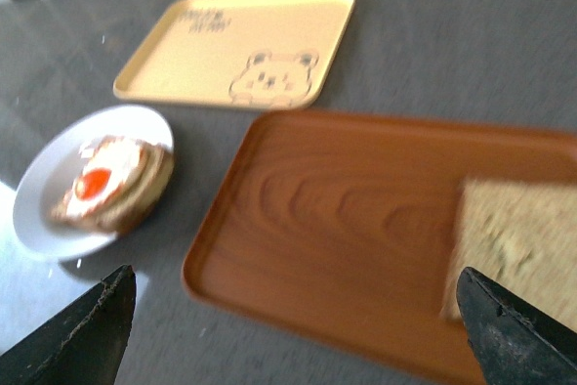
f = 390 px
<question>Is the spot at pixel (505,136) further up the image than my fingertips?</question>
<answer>yes</answer>
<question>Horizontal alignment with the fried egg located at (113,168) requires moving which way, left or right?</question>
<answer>left</answer>
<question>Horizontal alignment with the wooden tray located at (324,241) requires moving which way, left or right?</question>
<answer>right</answer>
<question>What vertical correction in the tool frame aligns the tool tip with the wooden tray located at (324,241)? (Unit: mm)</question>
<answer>136 mm down</answer>
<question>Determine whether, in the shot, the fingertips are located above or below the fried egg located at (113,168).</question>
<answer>below</answer>
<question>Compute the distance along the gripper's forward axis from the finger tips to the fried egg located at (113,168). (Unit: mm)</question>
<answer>264 mm</answer>
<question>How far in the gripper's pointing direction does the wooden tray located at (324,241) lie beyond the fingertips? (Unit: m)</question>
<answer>0.191 m</answer>
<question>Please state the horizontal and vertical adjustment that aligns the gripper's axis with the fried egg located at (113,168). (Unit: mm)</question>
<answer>157 mm left, 103 mm down</answer>
